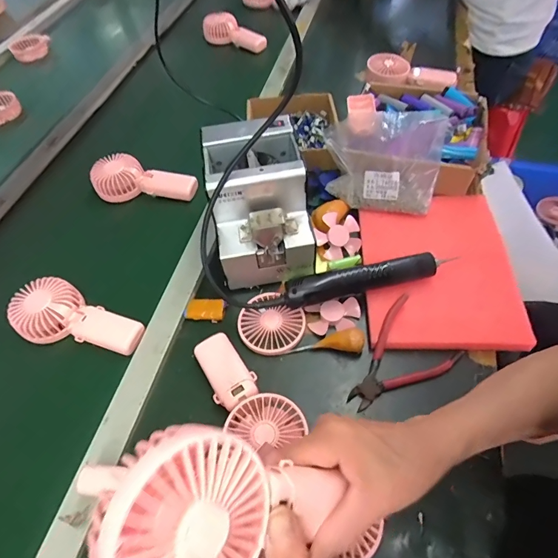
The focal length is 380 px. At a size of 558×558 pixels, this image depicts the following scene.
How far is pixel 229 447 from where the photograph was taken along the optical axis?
0.666 feet

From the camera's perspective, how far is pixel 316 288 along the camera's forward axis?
478mm

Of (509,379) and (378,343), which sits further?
(378,343)

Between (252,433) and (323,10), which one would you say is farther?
(323,10)

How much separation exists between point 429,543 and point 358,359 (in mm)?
193

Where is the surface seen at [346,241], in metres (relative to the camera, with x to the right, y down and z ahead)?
(0.098, -0.055, 0.547)

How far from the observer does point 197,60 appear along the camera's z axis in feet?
3.288

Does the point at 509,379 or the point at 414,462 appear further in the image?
the point at 509,379

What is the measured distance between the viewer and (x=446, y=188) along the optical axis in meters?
0.581

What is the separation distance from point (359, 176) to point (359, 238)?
9.9 centimetres

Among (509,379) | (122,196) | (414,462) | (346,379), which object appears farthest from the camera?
(122,196)

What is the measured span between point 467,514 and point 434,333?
189mm

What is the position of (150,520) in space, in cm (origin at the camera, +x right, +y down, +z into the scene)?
(-6.5, 12.2, 19.1)

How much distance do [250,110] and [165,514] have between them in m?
0.672

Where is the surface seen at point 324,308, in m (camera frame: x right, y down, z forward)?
(0.059, 0.039, 0.496)

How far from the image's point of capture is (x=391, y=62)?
751mm

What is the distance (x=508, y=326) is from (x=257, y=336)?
309 mm

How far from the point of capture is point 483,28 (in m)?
0.883

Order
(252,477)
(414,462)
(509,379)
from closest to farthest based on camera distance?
1. (252,477)
2. (414,462)
3. (509,379)

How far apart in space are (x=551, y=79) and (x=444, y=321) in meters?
1.056

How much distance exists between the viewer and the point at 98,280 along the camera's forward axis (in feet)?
2.425

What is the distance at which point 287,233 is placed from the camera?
1.599 feet

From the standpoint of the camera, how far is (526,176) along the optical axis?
85.0 centimetres
